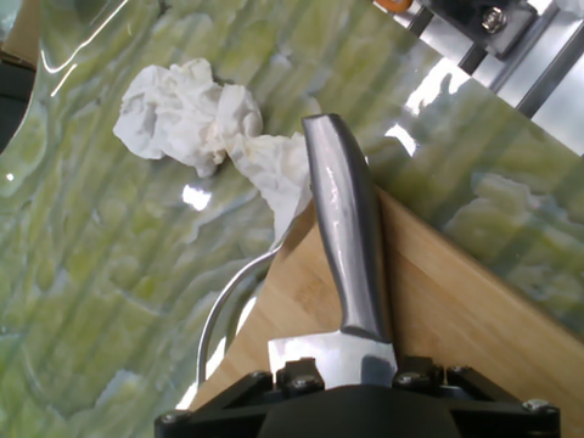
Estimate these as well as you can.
Before I do anything, I need to know how wide the handle at <343, 186> is. Approx. 28 mm
real length of the handle at <343, 186>? Approx. 100 mm
How far does the bamboo cutting board lie from the point of view of this shot? Approx. 254 mm
